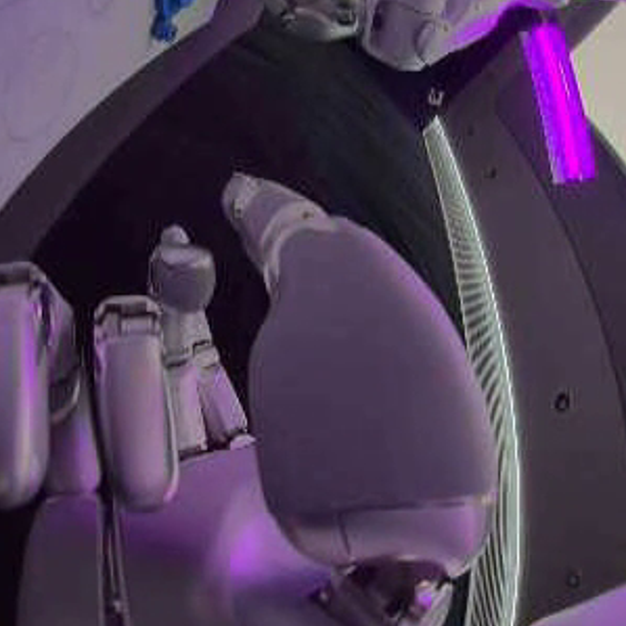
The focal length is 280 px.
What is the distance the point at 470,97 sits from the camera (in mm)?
2652

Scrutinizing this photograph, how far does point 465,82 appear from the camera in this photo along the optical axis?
2.659 metres

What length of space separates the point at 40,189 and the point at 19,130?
0.087 metres

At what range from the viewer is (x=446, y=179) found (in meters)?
2.733

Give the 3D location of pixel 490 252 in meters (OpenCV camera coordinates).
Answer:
(1.503, -0.368, 2.127)

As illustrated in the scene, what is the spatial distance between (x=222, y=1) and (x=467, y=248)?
2.520 m

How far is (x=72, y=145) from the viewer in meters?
0.175

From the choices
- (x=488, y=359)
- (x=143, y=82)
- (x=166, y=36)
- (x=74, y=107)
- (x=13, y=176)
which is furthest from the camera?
(x=488, y=359)

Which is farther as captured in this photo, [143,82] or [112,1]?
[143,82]

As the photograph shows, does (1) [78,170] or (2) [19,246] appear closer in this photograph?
(2) [19,246]

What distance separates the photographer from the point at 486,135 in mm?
2384

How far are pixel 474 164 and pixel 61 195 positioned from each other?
3149mm

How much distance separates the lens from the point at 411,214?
201.2 cm

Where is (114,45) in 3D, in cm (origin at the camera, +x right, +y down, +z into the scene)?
(-14.8, -16.9, 14.1)

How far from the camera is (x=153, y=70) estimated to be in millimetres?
249

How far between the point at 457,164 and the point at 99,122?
320.7 centimetres

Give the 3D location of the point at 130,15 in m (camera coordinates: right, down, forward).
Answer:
(-0.134, -0.187, 0.137)

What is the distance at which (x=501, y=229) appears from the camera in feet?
6.858

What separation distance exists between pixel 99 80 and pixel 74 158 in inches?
3.05

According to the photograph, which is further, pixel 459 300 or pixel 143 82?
pixel 459 300

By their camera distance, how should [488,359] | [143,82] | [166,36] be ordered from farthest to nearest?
[488,359]
[143,82]
[166,36]

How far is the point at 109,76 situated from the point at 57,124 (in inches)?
2.51

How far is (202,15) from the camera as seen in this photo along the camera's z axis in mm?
266
